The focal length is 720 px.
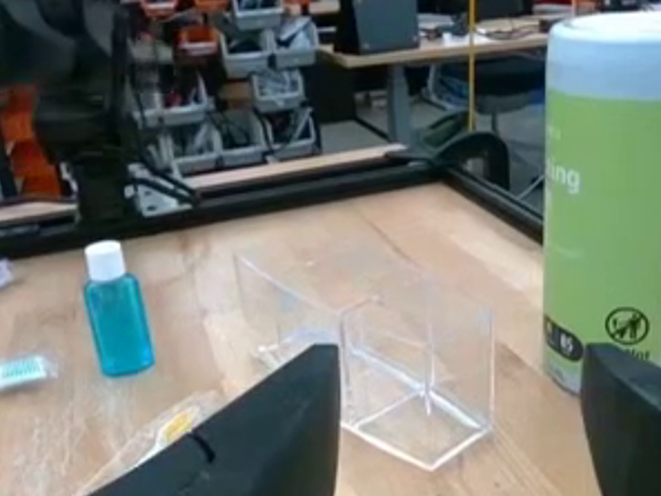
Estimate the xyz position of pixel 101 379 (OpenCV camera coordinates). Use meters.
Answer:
(-0.154, 0.089, 0.501)

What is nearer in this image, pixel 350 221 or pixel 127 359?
pixel 127 359

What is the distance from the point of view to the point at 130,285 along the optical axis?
1.593 feet

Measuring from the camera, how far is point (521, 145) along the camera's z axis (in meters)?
3.593

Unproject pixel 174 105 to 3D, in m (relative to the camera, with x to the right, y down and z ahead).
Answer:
(-0.476, -0.440, 2.271)

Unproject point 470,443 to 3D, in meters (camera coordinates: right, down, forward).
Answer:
(0.079, 0.109, 0.397)

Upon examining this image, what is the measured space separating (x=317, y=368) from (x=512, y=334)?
0.427 metres

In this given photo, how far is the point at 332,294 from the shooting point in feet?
1.921

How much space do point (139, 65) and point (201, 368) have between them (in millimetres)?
231

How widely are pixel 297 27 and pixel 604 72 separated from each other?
202.2 cm

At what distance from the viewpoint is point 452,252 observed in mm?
642

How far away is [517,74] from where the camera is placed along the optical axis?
2.989 m

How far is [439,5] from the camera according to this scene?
286.7cm

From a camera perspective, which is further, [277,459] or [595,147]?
[595,147]

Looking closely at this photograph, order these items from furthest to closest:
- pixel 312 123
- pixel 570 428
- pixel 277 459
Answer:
pixel 312 123, pixel 570 428, pixel 277 459

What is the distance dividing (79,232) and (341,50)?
5.685 feet

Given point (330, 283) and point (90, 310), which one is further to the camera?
point (330, 283)

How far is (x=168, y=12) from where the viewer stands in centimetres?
220.3

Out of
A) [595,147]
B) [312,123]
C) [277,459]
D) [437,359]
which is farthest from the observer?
[312,123]

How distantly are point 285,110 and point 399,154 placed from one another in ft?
5.103

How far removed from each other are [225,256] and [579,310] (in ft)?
1.213

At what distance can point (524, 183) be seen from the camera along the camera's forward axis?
3.232m

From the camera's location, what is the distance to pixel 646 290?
0.371 m
